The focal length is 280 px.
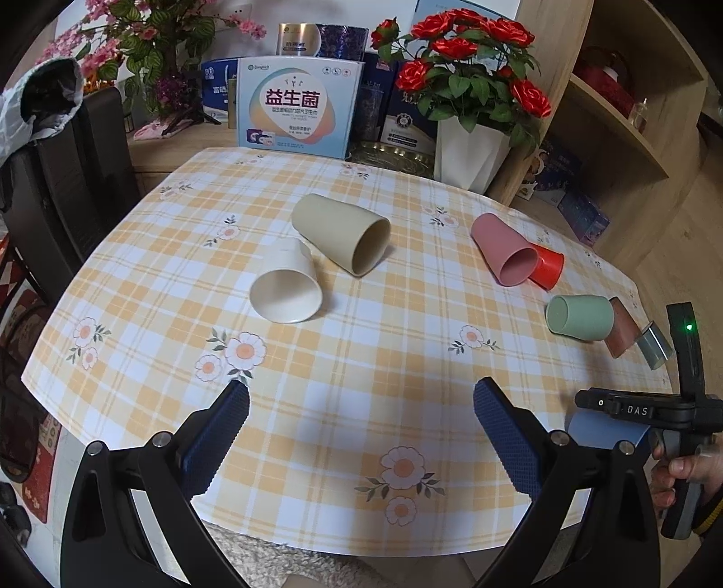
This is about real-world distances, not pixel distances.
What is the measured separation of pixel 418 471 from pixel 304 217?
0.934 ft

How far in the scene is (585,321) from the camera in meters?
0.290

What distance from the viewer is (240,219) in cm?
34.9

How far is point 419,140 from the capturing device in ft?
2.213

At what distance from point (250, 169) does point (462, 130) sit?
395 mm

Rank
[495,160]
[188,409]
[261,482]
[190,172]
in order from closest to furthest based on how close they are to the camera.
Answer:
[261,482]
[188,409]
[190,172]
[495,160]

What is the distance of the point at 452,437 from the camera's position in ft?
0.723

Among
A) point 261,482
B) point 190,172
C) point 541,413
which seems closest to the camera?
point 261,482

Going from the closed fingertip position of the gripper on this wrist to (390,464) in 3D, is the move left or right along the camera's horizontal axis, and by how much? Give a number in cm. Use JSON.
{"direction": "right", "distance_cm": 2.5}

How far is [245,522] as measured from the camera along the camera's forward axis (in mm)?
146

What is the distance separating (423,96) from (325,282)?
14.64 inches

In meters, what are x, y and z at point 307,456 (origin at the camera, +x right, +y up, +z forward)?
(-0.041, -0.123, 0.192)

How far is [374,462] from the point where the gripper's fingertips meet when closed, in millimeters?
118

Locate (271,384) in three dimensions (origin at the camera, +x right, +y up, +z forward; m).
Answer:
(-0.076, -0.072, 0.223)

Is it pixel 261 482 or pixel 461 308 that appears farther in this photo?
pixel 461 308

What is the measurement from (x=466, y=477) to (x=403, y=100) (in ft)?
2.586

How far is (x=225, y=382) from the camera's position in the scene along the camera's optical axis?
0.705 feet

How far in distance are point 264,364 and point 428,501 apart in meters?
0.186

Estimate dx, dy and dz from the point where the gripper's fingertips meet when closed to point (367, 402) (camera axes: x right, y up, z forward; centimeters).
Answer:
(0.7, -5.4, 10.0)

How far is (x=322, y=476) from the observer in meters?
0.183

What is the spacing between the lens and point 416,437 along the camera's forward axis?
217 mm

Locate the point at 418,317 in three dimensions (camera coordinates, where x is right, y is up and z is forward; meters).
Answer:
(0.064, -0.019, 0.299)

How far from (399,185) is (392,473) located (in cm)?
46.1

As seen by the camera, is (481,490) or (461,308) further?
(461,308)

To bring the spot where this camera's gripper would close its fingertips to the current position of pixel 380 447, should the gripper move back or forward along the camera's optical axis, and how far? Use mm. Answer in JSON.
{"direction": "forward", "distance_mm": 77}

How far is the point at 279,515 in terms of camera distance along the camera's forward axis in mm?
156
